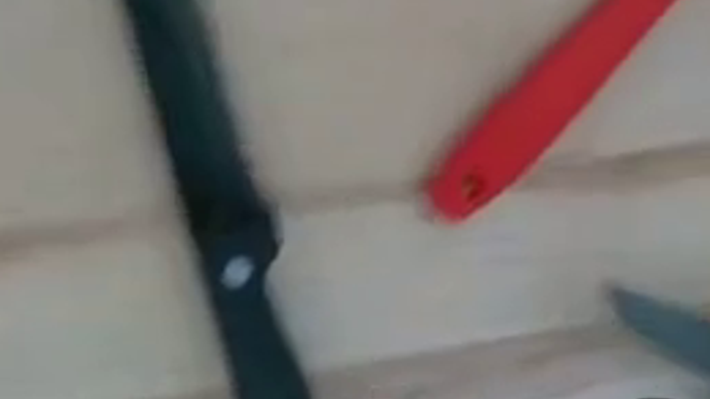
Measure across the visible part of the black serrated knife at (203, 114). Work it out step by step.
True size: about 1.5 cm
Edge pixels: (162, 127), (228, 108)
Size in the image = sqrt((228 - 162)^2 + (127 - 108)^2) = 69 px
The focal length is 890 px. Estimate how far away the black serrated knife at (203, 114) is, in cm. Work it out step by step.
Distance from the camera = focal length * true size / size in the image = 890 * 1.5 / 69 = 19.3 cm
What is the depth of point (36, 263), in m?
0.196
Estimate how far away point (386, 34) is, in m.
0.204
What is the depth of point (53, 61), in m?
0.184
